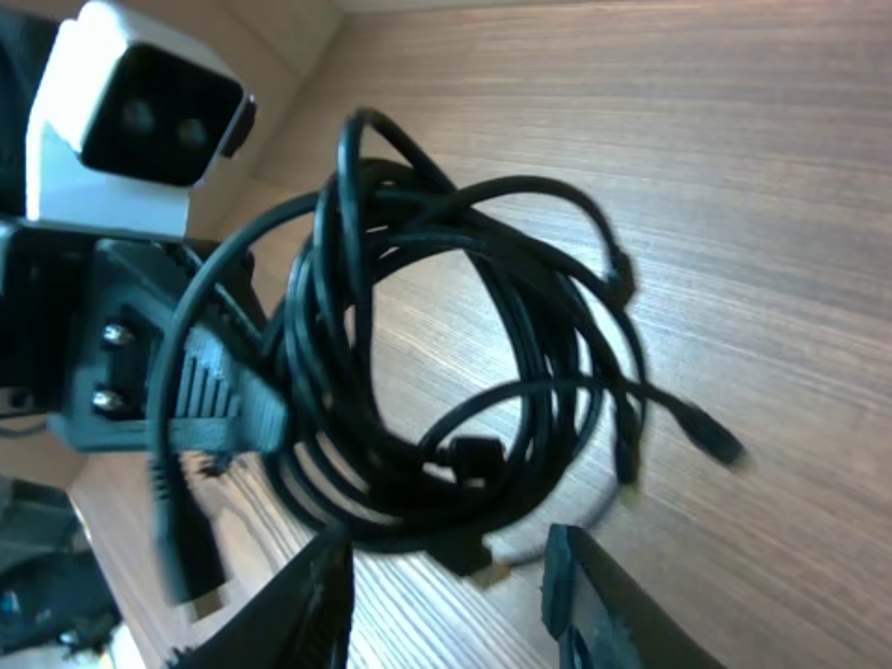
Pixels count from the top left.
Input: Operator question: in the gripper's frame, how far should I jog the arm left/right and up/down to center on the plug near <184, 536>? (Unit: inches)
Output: Left 2.8 inches, down 1.6 inches.
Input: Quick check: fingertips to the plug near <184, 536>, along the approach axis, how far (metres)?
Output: 0.047 metres.
